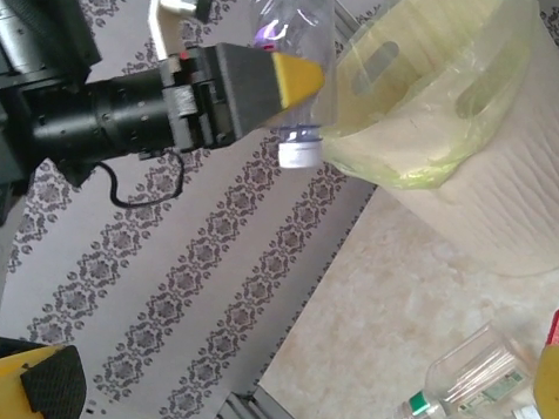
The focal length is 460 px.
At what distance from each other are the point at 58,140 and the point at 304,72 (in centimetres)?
17.4

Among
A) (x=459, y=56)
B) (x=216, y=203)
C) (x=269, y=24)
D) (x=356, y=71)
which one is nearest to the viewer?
(x=269, y=24)

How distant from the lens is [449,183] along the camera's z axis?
44.9cm

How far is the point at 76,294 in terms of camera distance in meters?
0.771

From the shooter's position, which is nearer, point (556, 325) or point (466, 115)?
point (466, 115)

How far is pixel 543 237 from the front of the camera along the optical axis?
1.605 ft

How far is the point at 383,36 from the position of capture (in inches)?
23.67

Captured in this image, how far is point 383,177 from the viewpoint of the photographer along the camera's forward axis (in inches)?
18.44

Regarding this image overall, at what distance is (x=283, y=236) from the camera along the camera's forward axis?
0.929 metres

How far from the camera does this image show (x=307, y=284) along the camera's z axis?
95.7 cm

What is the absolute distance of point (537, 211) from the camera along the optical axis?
46.6cm

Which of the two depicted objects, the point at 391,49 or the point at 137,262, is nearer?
the point at 391,49

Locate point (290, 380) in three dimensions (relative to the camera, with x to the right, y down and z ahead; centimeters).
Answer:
(1.9, 28.6, 78.0)

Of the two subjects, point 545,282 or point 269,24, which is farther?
point 545,282

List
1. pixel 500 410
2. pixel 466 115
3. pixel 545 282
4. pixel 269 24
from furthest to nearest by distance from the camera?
pixel 545 282 → pixel 500 410 → pixel 466 115 → pixel 269 24

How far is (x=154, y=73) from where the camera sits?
316mm

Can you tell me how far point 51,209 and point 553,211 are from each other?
0.706 metres

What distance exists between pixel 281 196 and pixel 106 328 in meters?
0.391

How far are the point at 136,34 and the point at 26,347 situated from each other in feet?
1.754

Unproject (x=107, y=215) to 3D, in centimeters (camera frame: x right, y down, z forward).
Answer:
(-28.5, 0.9, 78.4)

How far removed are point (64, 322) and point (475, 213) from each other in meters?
0.647

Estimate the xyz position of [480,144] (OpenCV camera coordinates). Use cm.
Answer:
(18.3, -5.9, 40.6)

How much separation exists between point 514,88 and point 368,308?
17.45 inches
